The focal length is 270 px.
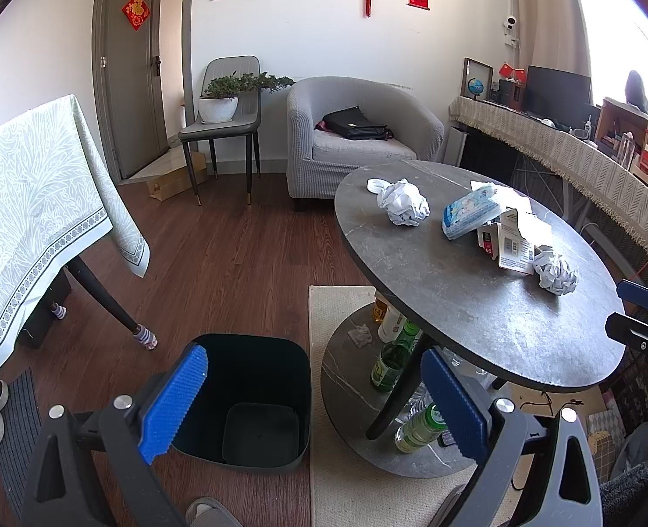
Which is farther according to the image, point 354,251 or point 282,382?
point 282,382

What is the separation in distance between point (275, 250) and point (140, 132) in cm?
200.5

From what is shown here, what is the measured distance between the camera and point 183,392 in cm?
8.3

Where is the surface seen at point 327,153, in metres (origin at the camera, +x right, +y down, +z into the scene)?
(0.017, -0.466, 1.081)

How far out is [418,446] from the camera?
363 millimetres

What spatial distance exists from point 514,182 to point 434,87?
0.83 meters

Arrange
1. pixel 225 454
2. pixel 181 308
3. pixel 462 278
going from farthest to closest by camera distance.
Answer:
pixel 181 308 > pixel 225 454 > pixel 462 278

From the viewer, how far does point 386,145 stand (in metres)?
1.14

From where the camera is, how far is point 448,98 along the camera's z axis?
142.8cm

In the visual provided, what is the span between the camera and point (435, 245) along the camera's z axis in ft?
0.84

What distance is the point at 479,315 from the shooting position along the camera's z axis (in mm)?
187

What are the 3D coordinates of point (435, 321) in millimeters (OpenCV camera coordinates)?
(81, 42, 181)

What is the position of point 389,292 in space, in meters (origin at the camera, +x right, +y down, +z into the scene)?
(0.051, 0.022, 0.205)

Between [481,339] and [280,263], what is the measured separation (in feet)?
2.94

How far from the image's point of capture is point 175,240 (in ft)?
3.65

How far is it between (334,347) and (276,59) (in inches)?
62.94

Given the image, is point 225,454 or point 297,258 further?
point 297,258

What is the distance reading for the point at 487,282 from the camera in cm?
21.8

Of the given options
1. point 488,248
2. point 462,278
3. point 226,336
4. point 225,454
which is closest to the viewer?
point 462,278

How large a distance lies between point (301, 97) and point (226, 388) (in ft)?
3.73

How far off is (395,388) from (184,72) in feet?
6.37

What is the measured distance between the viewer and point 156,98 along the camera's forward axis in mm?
1885

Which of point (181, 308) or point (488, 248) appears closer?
point (488, 248)
